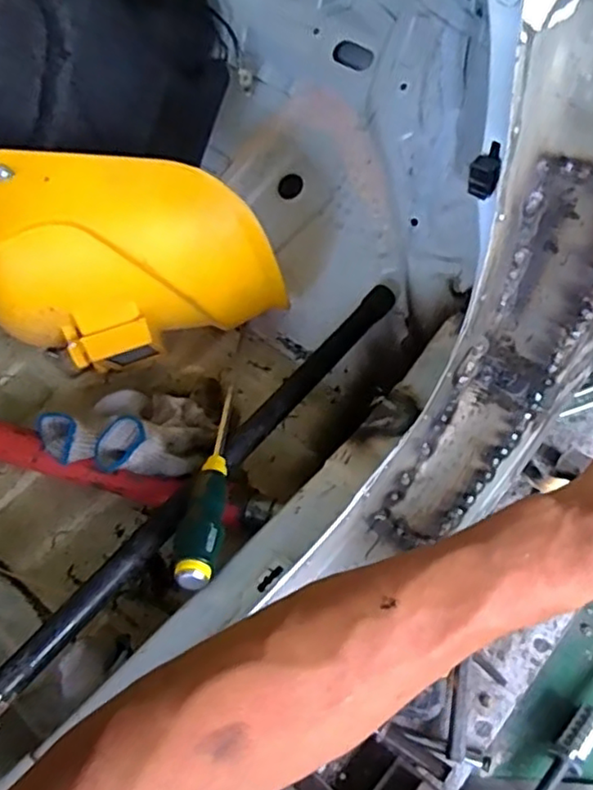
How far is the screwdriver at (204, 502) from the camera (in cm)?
54.3
